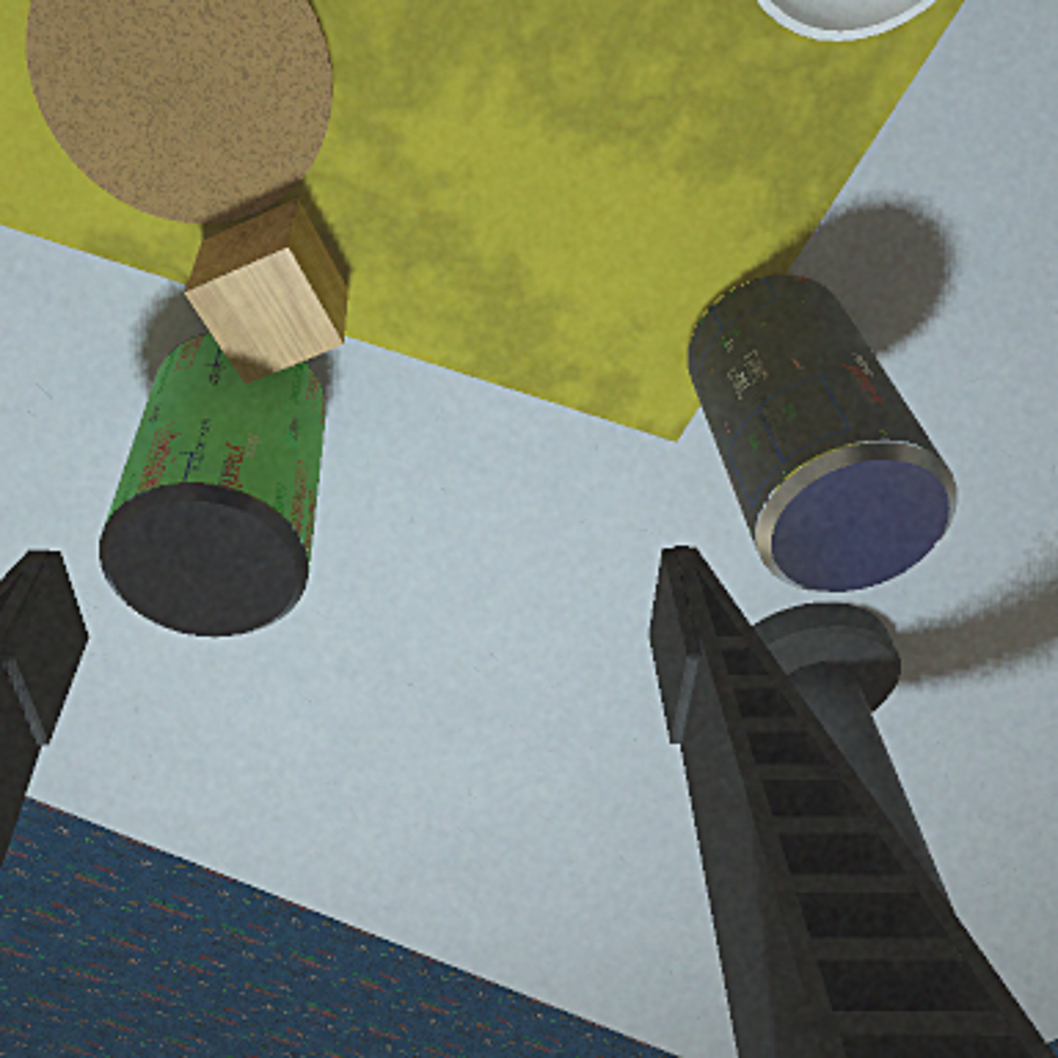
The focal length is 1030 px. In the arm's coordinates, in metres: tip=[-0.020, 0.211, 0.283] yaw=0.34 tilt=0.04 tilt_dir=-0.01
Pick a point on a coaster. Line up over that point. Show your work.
Coaster: at (183, 97)
Spot straight below the gripper: (390, 37)
Offset right in the image ≈ -0.074 m
Offset up in the image ≈ -0.016 m
Image right, in the arm's axes = (cos(yaw), sin(yaw)) = (cos(0.34), sin(0.34)) = (0.943, 0.333)
Image up, in the arm's axes = (-sin(yaw), cos(yaw)) = (-0.333, 0.943)
Move = offset right × image right + offset up × image up = -0.074 × (0.943, 0.333) + (-0.016) × (-0.333, 0.943) = (-0.064, -0.040) m
Target = tip + move = (-0.020, 0.211) + (-0.064, -0.040) = (-0.084, 0.171) m
Length of the move = √((-0.064)² + (-0.040)²) = 0.075 m
Lined up before moving (within 0.02 m)? 0.075 ≥ 0.02, so no
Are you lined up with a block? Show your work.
Block: at (268, 293)
Spot straight below the gripper: (390, 37)
Offset right in the image ≈ -0.046 m
Offset up in the image ≈ -0.073 m
Image right, in the arm's axes = (cos(yaw), sin(yaw)) = (cos(0.34), sin(0.34)) = (0.943, 0.333)
Image up, in the arm's axes = (-sin(yaw), cos(yaw)) = (-0.333, 0.943)
Move = offset right × image right + offset up × image up = -0.046 × (0.943, 0.333) + (-0.073) × (-0.333, 0.943) = (-0.019, -0.084) m
Target = tip + move = (-0.020, 0.211) + (-0.019, -0.084) = (-0.039, 0.127) m
Length of the move = √((-0.019)² + (-0.084)²) = 0.086 m
Lined up (within 0.02 m)? 0.086 ≥ 0.02, so no
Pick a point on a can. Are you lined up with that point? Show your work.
Can: at (219, 497)
Spot straight below the gripper: (390, 37)
Offset right in the image ≈ -0.061 m
Offset up in the image ≈ -0.113 m
Image right, in the arm's axes = (cos(yaw), sin(yaw)) = (cos(0.34), sin(0.34)) = (0.943, 0.333)
Image up, in the arm's axes = (-sin(yaw), cos(yaw)) = (-0.333, 0.943)
Move = offset right × image right + offset up × image up = -0.061 × (0.943, 0.333) + (-0.113) × (-0.333, 0.943) = (-0.020, -0.127) m
Target = tip + move = (-0.020, 0.211) + (-0.020, -0.127) = (-0.040, 0.084) m
Length of the move = √((-0.020)² + (-0.127)²) = 0.129 m
Lined up (within 0.02 m)? 0.129 ≥ 0.02, so no
